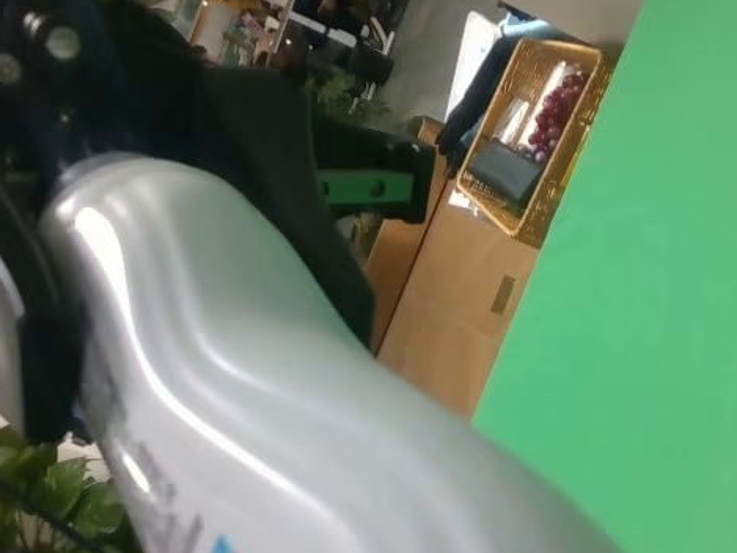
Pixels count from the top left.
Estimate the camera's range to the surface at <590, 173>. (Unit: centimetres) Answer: Approximately 72.1 centimetres
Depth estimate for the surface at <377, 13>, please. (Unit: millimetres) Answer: Approximately 4324 millimetres
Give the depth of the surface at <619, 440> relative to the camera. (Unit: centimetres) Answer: Approximately 54.5 centimetres
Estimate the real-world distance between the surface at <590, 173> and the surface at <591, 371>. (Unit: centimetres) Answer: Approximately 18.5 centimetres
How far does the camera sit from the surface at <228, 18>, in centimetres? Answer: Approximately 421.7 centimetres
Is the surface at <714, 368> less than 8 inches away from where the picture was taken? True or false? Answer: False
